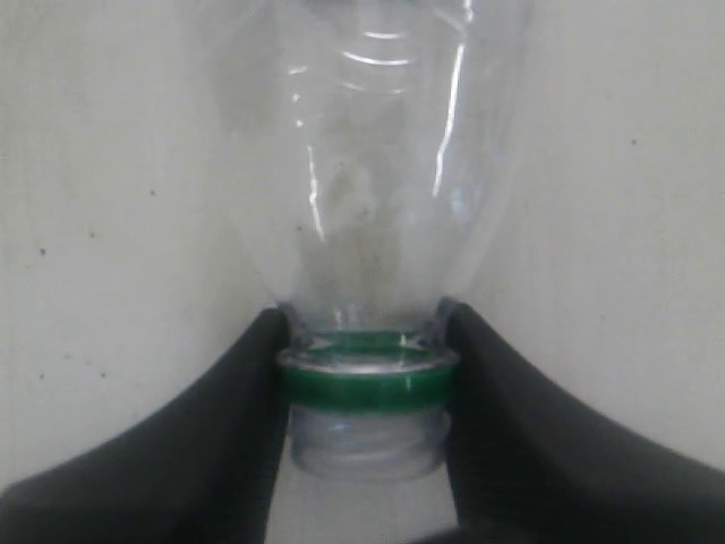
distance from camera to the spot at pixel <423, 438> - 11 cm
nearer to lens (the spot at pixel <583, 394> / the spot at pixel <201, 382>) - The spot at pixel <201, 382>
the spot at pixel <423, 438>–the spot at pixel <253, 244> distance - 6 cm
more remote of the spot at pixel <95, 476> and the spot at pixel <253, 244> - The spot at pixel <253, 244>
the spot at pixel <649, 332> / the spot at pixel <201, 382> distance - 10 cm
the spot at pixel <649, 332> z distance from camera - 13 cm
